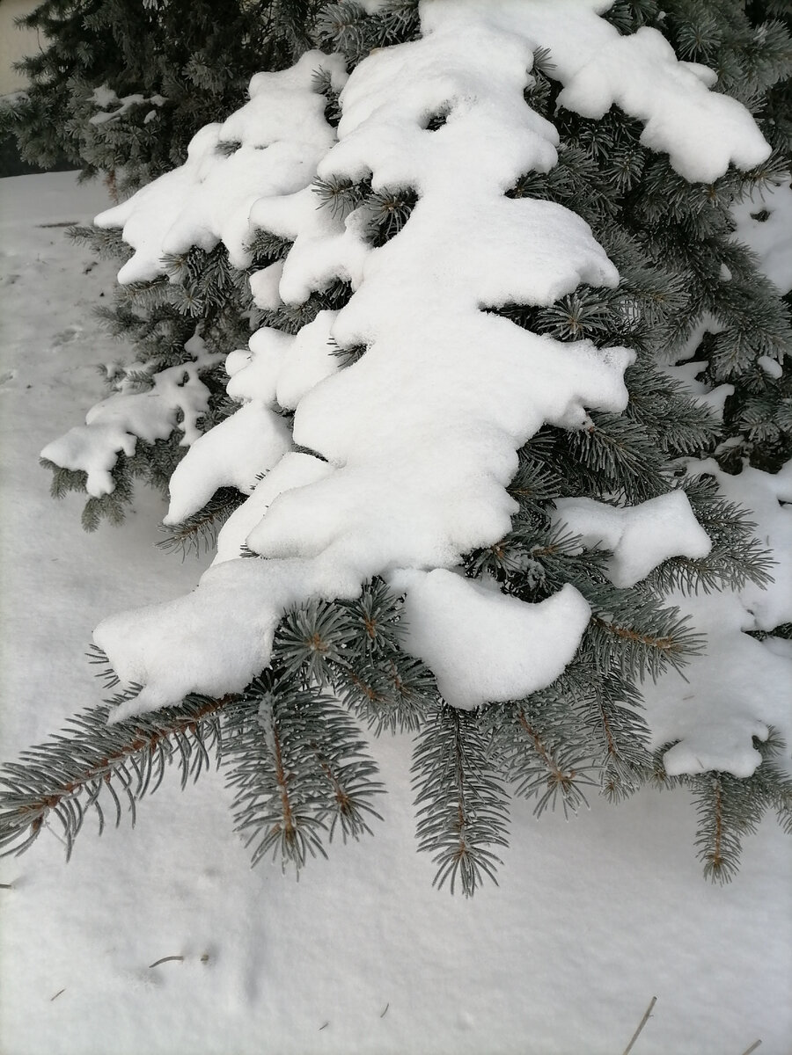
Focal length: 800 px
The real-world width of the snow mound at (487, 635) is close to 11.7 cm.
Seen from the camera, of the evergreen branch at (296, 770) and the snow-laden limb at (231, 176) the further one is the snow-laden limb.
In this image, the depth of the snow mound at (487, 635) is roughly 54.1 cm.
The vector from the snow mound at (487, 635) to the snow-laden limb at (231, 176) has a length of 67.0 cm.
